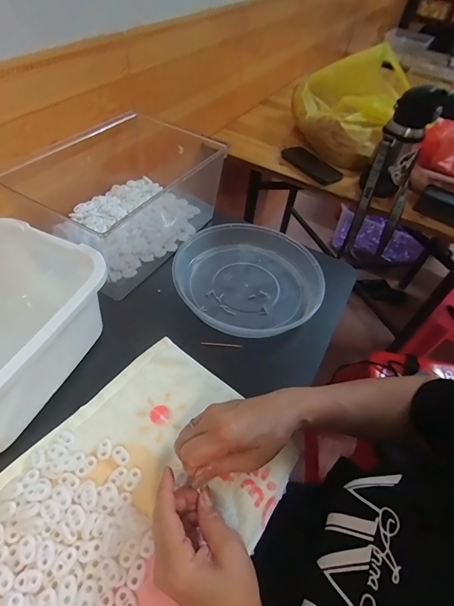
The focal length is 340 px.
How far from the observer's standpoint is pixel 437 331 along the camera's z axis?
1309mm

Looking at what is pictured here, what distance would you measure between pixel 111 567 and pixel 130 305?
0.322 metres

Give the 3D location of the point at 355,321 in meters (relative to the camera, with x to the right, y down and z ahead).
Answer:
(0.568, 0.079, 1.502)

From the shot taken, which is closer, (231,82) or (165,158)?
(165,158)

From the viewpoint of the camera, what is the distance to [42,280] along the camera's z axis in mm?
483

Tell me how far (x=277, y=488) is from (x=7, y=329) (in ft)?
1.381

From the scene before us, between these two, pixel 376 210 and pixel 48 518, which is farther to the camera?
pixel 376 210

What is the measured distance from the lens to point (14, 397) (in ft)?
1.262

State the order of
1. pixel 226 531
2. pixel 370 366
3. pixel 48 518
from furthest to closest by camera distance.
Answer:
pixel 370 366
pixel 48 518
pixel 226 531

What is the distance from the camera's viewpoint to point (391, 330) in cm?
148.2

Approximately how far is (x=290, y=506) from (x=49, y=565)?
2.420 ft

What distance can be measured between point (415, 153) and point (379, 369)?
0.505m

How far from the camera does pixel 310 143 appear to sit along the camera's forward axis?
0.960 metres

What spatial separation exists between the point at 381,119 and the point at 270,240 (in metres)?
0.559

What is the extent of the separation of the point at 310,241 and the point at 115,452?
1.572m

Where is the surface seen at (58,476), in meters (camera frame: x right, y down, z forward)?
(-0.176, 0.181, 0.354)

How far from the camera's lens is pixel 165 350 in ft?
1.534

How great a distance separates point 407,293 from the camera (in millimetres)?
1813

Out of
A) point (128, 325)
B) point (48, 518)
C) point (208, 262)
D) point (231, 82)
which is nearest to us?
point (48, 518)

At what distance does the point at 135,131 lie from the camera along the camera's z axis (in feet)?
2.106

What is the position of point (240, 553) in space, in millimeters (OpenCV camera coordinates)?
(11, 207, 282)

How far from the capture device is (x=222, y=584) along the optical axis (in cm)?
26.2

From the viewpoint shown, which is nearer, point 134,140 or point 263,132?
point 134,140
